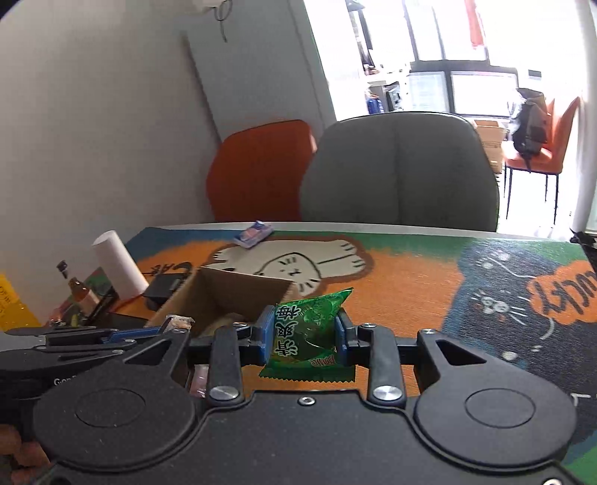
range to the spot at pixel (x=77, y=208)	62.2 centimeters.
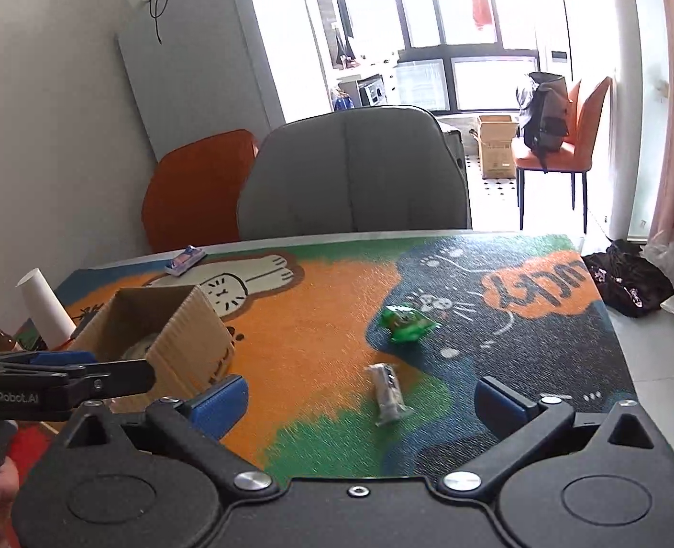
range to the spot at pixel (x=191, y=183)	97.4 centimeters.
